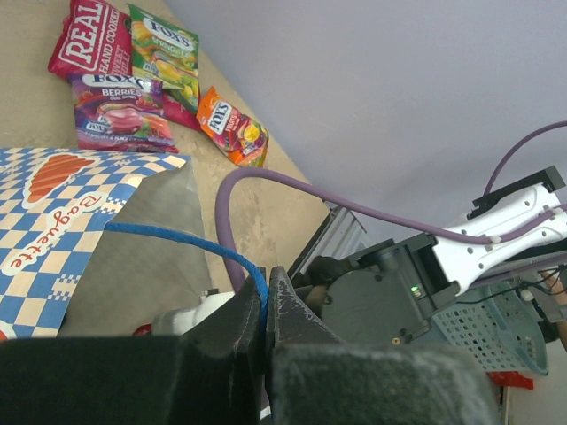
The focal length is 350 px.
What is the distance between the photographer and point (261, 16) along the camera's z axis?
72.2cm

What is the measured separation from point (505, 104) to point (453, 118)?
86mm

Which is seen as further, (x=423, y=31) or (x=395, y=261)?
(x=423, y=31)

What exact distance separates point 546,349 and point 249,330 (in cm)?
105.7

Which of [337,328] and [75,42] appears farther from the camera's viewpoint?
[75,42]

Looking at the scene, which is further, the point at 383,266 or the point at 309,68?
the point at 309,68

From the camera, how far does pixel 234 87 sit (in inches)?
32.90

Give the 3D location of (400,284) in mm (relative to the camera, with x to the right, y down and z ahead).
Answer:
(72, 44, 220)

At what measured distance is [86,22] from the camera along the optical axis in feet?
1.735

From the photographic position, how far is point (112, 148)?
0.470 m

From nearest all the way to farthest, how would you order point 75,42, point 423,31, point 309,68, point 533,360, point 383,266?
1. point 383,266
2. point 75,42
3. point 423,31
4. point 309,68
5. point 533,360

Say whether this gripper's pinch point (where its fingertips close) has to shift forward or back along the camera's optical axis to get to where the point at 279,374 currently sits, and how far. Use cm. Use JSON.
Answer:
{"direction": "back", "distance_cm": 11.6}

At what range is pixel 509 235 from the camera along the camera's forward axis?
12.64 inches

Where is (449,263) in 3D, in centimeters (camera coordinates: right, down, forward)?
(14.0, 4.2, 29.8)

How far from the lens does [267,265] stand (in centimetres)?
64.3

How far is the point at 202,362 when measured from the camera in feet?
0.134

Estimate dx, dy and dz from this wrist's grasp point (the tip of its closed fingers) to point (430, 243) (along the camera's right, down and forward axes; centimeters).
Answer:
(13.2, -0.1, 15.2)

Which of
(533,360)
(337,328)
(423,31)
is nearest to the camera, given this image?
(337,328)

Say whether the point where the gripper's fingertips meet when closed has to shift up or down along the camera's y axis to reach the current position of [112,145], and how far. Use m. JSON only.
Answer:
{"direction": "up", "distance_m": 0.120}

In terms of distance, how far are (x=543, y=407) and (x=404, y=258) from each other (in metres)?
3.043

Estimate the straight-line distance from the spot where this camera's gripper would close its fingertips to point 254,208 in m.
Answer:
0.538

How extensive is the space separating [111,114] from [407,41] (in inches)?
20.48

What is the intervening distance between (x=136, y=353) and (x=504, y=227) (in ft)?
1.205

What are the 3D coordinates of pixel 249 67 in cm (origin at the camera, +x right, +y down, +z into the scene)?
(-8.9, -34.2, 79.4)

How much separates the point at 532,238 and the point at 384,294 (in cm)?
21.8

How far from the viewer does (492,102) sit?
2.001 feet

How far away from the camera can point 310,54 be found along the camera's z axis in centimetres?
71.7
